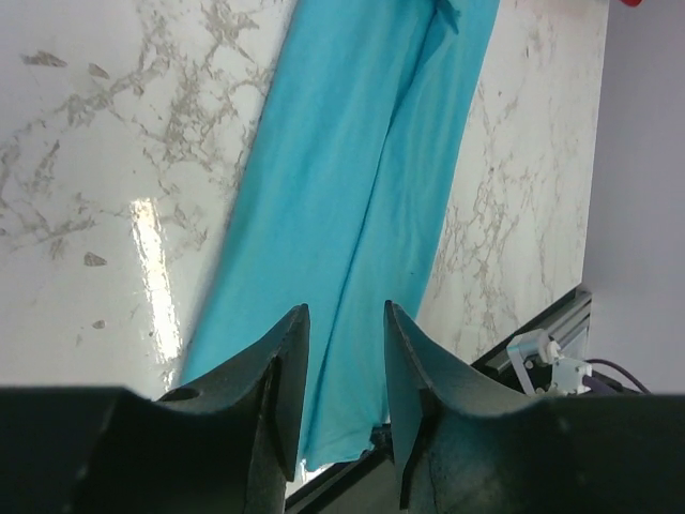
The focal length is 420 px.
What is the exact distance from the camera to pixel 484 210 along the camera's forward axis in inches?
18.49

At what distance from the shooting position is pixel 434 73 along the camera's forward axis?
0.355 m

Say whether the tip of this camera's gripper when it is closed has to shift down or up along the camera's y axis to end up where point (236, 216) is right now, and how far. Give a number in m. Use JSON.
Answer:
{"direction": "up", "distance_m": 0.044}

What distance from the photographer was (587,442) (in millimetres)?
31

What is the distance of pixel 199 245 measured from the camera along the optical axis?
24.5 cm

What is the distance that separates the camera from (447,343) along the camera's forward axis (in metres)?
0.462

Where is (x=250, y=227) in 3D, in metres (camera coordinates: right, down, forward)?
(-0.061, -0.020, 0.264)

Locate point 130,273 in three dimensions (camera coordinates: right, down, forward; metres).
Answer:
(-0.115, 0.008, 0.220)

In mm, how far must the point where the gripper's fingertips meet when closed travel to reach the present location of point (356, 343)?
209

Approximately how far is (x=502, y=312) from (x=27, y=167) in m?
0.512

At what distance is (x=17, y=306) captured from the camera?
0.189 metres

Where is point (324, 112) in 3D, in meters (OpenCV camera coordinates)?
(-0.016, -0.100, 0.286)

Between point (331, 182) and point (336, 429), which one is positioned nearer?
point (331, 182)

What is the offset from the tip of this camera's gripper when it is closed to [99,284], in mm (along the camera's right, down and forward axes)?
(-124, -6, 61)

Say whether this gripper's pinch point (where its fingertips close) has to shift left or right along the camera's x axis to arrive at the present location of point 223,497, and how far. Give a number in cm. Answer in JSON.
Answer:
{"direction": "left", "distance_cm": 1.6}

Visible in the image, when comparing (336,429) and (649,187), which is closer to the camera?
(336,429)

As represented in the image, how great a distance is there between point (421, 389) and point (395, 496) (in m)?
0.421

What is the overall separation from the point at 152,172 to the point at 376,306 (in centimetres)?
20.9

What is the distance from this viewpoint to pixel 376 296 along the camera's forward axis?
359mm

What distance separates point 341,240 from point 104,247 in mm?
160

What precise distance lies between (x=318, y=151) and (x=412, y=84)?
4.43 inches

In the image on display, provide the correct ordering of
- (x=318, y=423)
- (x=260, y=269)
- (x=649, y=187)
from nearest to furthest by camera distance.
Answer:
(x=260, y=269) < (x=318, y=423) < (x=649, y=187)

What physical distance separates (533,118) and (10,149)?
524 mm

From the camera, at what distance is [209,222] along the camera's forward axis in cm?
24.6

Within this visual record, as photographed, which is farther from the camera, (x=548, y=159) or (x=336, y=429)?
(x=548, y=159)

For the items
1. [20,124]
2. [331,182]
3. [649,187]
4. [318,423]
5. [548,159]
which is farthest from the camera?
[649,187]

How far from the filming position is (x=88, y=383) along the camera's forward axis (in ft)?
0.701
